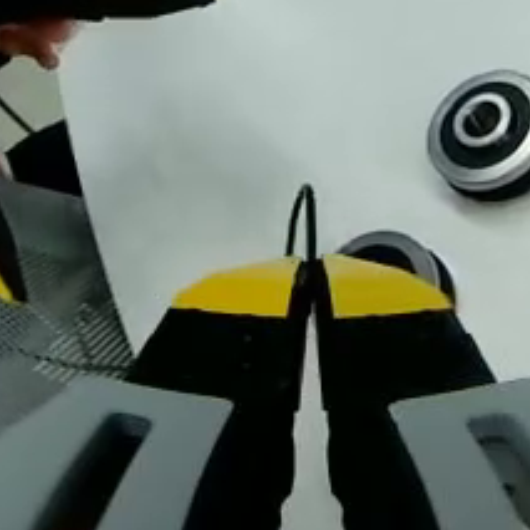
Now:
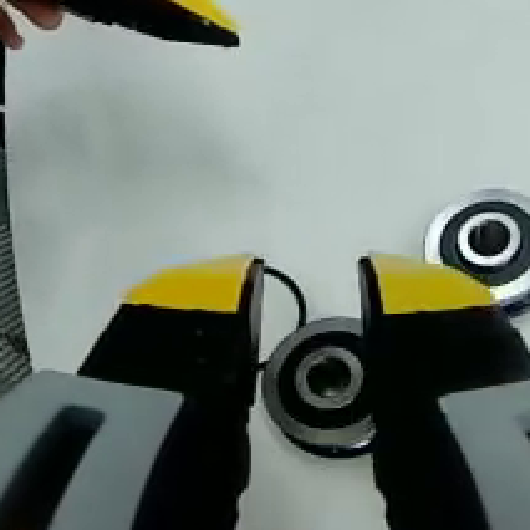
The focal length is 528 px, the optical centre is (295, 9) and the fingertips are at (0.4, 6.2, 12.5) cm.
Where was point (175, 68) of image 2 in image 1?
[203, 66]
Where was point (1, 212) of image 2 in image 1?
[97, 258]
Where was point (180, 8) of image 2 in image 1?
out of view
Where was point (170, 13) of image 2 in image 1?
out of view
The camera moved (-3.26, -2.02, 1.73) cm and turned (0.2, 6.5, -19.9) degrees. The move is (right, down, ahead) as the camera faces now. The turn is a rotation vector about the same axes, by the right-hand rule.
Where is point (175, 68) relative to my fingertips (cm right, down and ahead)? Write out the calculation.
Same point in image 1: (203, 66)
Lens distortion: small
With the camera's turn undone = (203, 66) rotated by (-0.2, -6.5, 19.9) degrees = (126, 23)
Parallax in x = 126 - 175 = -49 px
Pixels from centre = 126 - 295 = -169 px
Depth = (focal length * move right - pixels from centre * move ahead) / parallax = (528 * (-3.26) - (-169) * 1.73) / (-49) = (-1721.28 - (-292.37)) / (-49) = -1428.91 / (-49) = 29.2 cm
Right of the camera ~ -6.8 cm
Down from the camera ~ 3.3 cm
From the fingertips = (right, down, depth) - fingertips = (-6.8, 3.3, 29.2) - (0.4, 6.2, 12.5) = (-7.2, -2.9, 16.7) cm
Between the fingers? no
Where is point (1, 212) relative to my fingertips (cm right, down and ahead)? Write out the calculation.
Same point in image 1: (97, 258)
Lens distortion: too large to triangulate
Depth ~ 24.6 cm
Right of the camera ~ -16.5 cm
Down from the camera ~ 11.4 cm
From the fingertips = (right, down, depth) - fingertips = (-16.5, 11.4, 24.6) - (0.4, 6.2, 12.5) = (-16.9, 5.2, 12.1) cm
Between the fingers? no
